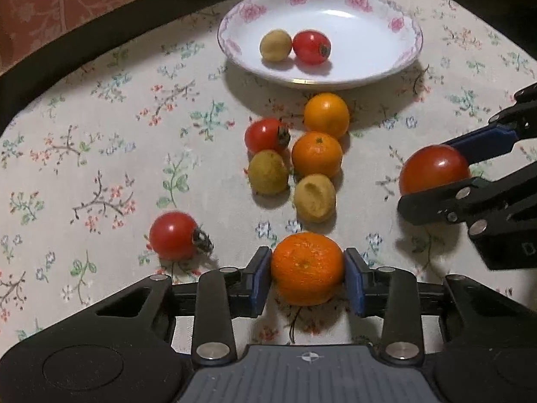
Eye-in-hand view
The straight-line distance between the orange mandarin at (307,295) and the small yellow-brown fruit at (275,46) is 20.2 cm.
From the image, the width of the small tomato is estimated at 3.3 cm.
In this photo, of the small yellow-brown fruit and the orange mandarin, the one closer to the camera is the orange mandarin.
